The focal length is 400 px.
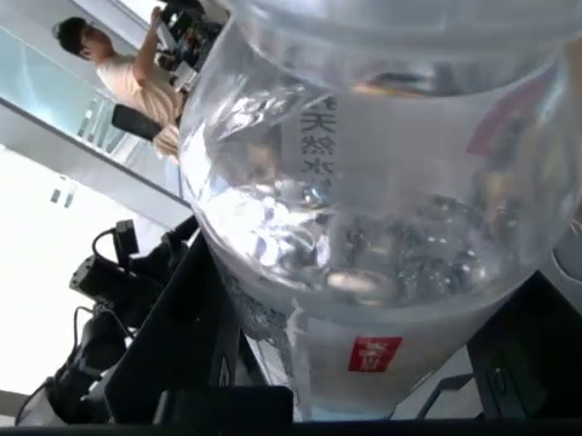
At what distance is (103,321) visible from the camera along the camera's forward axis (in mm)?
530

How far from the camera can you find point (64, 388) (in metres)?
0.54

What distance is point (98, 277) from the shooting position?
513 mm

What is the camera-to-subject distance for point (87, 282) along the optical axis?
510 millimetres

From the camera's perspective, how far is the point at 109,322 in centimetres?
53.0

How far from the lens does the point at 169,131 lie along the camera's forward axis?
2.20 meters
